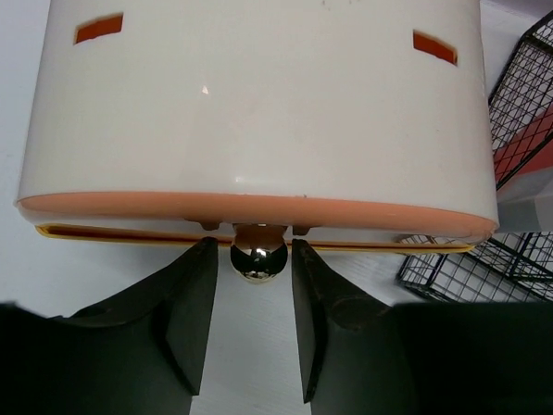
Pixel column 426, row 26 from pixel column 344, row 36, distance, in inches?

Approximately 1.5 in.

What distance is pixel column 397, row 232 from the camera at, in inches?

Approximately 5.3 in.

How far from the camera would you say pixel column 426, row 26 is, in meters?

Approximately 0.132 m.

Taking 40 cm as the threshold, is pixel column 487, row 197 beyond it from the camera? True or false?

False.

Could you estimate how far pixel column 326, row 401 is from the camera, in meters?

Approximately 0.071 m.

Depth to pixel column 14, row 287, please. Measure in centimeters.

Approximately 33.6 cm.

